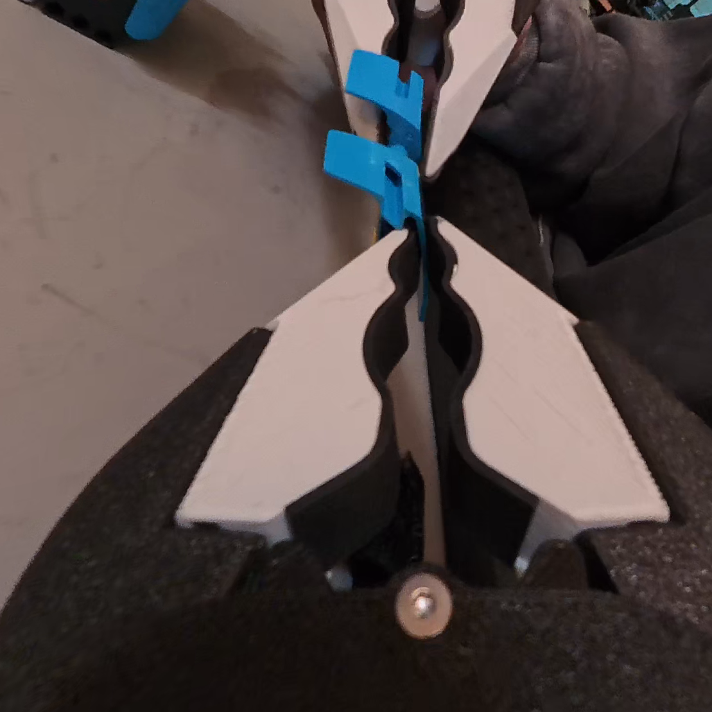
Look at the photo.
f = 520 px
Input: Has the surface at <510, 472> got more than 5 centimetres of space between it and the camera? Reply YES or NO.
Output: YES
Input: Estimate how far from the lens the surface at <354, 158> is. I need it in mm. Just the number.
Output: 118
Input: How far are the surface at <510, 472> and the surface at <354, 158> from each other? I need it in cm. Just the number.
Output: 8.1
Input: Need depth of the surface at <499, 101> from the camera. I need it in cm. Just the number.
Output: 29.9
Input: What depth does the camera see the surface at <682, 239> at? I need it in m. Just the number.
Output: 0.288
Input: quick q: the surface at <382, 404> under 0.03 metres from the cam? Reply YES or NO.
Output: NO
